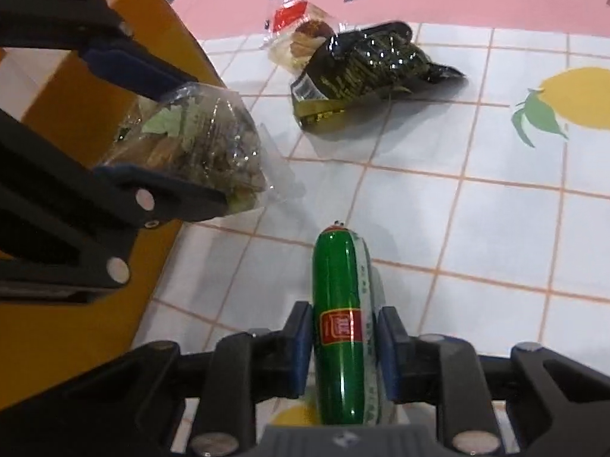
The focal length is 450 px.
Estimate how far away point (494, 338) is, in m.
0.161
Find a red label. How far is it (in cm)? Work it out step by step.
Location: (341, 325)
Opposite edges: (320, 328), (362, 325)
Size in the image = sqrt((362 - 320)^2 + (328 - 325)^2) = 42 px
True size ≈ 1.3 cm
Depth = focal length * true size / size in the image = 450 * 1.3 / 42 = 13.9 cm
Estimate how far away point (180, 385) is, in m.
0.081
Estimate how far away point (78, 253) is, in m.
0.090
